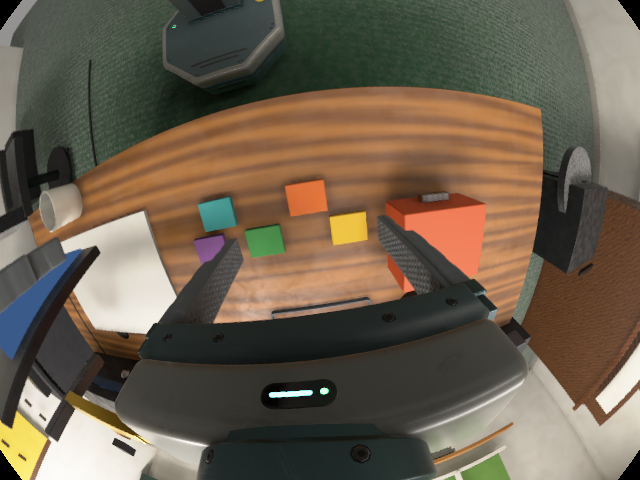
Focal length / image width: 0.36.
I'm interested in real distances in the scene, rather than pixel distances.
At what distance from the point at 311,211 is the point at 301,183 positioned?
46 millimetres

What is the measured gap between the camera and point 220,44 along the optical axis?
63.2 centimetres

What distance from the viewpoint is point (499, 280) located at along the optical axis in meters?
0.456

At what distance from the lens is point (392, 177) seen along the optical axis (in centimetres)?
35.4

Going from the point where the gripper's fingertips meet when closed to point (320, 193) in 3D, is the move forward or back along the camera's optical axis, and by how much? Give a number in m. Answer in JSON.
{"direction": "forward", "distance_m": 0.139}

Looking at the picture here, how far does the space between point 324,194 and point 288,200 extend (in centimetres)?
5.6

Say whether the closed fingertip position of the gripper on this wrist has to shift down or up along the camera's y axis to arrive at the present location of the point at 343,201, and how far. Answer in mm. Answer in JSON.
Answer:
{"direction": "up", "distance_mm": 61}

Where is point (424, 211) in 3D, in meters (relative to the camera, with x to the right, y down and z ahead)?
(0.135, -0.037, 0.275)

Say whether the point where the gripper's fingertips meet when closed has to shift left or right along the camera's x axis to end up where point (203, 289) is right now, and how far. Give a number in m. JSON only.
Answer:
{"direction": "left", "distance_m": 0.061}

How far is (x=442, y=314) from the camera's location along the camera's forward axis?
0.065 m

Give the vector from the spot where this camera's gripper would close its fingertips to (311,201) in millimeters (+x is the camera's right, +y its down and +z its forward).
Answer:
(-2, -58, 142)

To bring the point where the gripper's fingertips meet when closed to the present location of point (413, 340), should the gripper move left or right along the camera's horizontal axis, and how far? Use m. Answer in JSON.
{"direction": "right", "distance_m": 0.039}

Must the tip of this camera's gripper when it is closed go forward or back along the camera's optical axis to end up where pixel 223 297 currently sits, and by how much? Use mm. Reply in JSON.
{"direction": "back", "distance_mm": 55}

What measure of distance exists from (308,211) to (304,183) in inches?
1.75

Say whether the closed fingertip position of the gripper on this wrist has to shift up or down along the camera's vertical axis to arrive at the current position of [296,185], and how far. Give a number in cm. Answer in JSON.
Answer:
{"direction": "up", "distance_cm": 8.1}

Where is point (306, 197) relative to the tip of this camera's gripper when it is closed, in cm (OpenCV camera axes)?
(-1.0, -6.4, 14.0)

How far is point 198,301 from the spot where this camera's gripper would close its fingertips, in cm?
11.4

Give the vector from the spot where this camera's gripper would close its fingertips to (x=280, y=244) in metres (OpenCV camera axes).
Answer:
(-0.054, 0.008, 0.166)

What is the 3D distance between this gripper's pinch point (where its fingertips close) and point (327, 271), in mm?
212

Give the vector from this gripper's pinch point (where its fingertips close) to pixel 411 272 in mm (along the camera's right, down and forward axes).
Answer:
(68, 21, -73)
